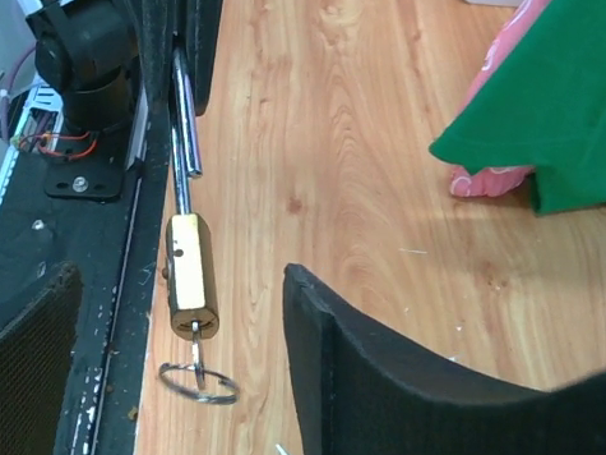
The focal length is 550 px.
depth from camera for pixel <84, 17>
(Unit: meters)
0.388 meters
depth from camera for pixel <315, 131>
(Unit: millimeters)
540 millimeters
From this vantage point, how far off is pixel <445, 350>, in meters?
0.435 meters
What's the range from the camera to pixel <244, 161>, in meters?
0.510 meters
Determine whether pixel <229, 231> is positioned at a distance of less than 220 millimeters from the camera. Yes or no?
no
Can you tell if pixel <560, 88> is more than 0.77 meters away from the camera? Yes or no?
no
